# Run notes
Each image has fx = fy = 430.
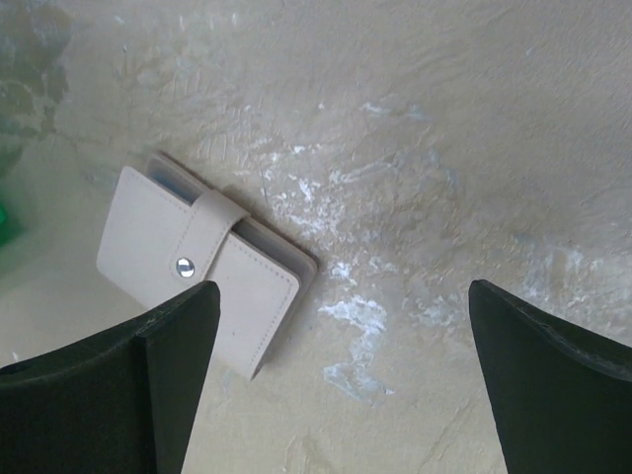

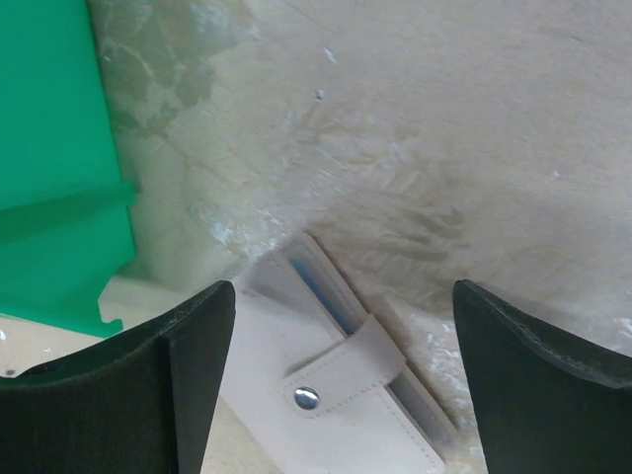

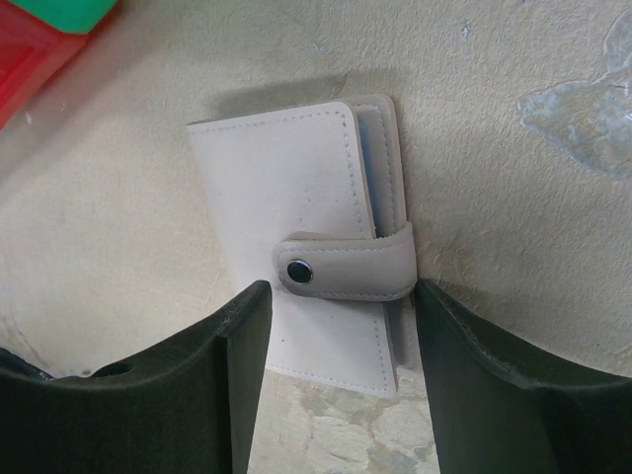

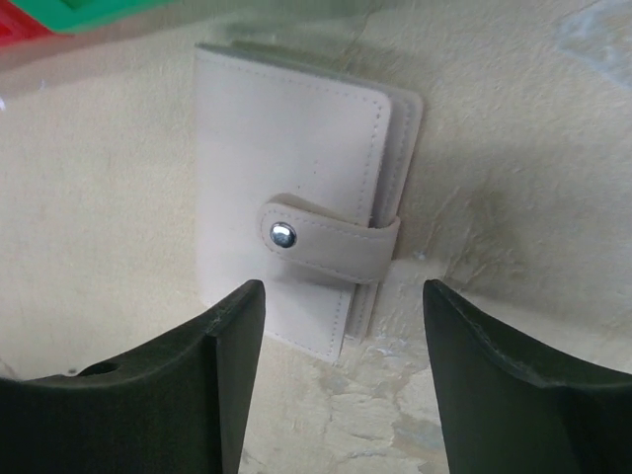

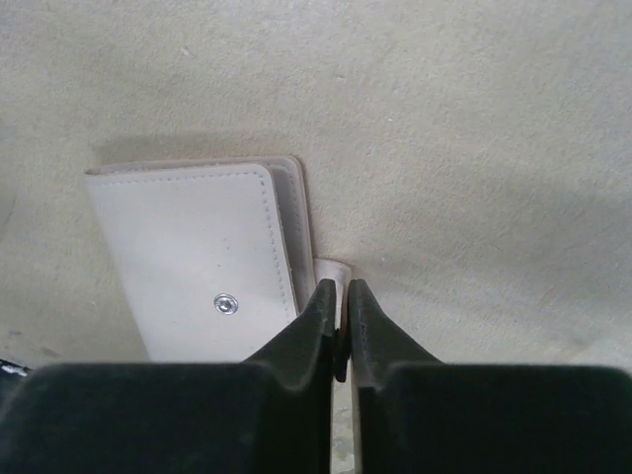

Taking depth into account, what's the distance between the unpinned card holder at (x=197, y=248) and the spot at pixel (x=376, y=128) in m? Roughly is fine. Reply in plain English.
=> The straight-line distance between the unpinned card holder at (x=197, y=248) and the spot at pixel (x=376, y=128) is 0.08 meters.
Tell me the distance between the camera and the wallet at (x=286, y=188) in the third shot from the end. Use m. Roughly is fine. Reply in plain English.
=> The depth of the wallet at (x=286, y=188) in the third shot from the end is 0.15 meters.
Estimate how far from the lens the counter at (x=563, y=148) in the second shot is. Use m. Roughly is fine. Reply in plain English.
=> From where the picture was taken, the counter at (x=563, y=148) in the second shot is about 0.12 meters away.
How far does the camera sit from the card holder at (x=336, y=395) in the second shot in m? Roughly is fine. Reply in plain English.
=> Looking through the camera, the card holder at (x=336, y=395) in the second shot is about 0.16 meters away.
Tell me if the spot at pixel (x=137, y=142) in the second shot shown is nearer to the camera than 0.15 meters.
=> No.
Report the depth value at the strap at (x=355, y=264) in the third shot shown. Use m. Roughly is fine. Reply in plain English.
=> From the look of it, the strap at (x=355, y=264) in the third shot shown is 0.14 meters from the camera.
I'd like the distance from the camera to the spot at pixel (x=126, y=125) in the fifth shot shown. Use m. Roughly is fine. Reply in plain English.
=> The depth at the spot at pixel (x=126, y=125) in the fifth shot shown is 0.16 meters.
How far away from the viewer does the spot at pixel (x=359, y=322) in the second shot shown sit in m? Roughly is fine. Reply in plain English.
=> Looking through the camera, the spot at pixel (x=359, y=322) in the second shot shown is about 0.16 meters away.
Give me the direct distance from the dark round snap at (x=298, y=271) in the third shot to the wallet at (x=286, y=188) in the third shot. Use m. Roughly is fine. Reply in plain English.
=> Straight-line distance, the dark round snap at (x=298, y=271) in the third shot to the wallet at (x=286, y=188) in the third shot: 0.03 meters.
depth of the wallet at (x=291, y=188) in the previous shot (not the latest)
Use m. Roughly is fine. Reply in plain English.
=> The z-distance from the camera to the wallet at (x=291, y=188) in the previous shot (not the latest) is 0.15 meters.
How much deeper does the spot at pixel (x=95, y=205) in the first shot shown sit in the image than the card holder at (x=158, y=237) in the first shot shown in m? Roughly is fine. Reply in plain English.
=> The distance from the camera to the spot at pixel (x=95, y=205) in the first shot shown minus the distance to the card holder at (x=158, y=237) in the first shot shown comes out to 0.04 meters.
